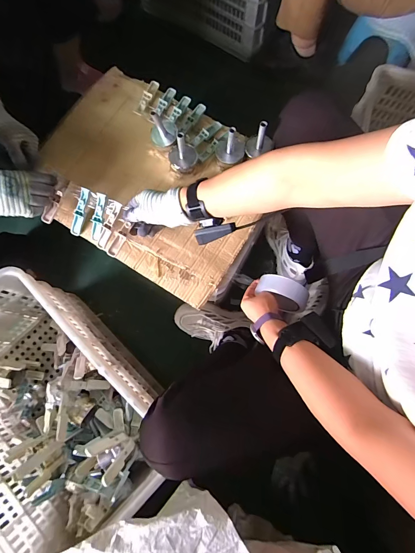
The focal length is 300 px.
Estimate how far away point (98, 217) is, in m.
0.617
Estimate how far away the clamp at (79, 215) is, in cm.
63.5
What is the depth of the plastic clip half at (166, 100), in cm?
73.0
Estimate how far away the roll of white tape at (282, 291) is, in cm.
60.6
